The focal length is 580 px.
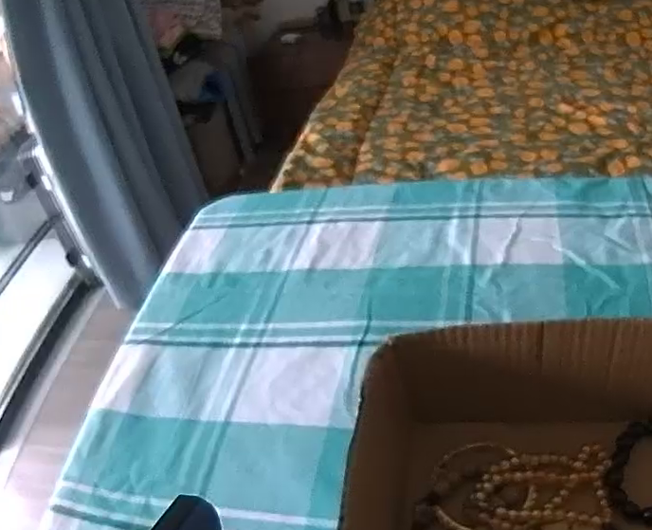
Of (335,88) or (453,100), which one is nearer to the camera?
(453,100)

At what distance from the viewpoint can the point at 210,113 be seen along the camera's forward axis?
6.958 feet

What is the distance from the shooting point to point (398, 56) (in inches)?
69.07

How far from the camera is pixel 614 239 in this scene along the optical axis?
19.24 inches

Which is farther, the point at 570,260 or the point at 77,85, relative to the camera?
the point at 77,85

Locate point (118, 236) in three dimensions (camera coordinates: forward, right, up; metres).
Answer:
(1.754, -0.651, 0.100)

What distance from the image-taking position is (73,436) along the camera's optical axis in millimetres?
1516

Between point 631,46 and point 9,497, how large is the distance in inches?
89.28

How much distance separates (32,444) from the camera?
1.53 meters

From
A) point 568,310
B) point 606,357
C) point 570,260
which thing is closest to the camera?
point 606,357

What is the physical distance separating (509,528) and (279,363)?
22.8 centimetres

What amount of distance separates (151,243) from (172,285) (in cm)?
127.9

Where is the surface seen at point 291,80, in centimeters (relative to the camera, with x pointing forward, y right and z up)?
(228.4, -16.2, 74.0)

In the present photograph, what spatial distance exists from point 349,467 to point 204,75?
2012mm

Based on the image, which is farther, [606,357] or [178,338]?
[178,338]

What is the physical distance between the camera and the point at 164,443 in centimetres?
42.4

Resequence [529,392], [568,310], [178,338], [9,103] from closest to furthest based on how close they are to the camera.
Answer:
[529,392]
[568,310]
[178,338]
[9,103]

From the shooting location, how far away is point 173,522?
0.09m

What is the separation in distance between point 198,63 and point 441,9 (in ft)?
2.89

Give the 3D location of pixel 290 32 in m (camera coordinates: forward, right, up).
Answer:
(2.272, -0.180, 0.945)

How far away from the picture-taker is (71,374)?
1.73 m

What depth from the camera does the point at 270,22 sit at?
2.38 metres

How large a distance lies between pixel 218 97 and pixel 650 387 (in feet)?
6.73
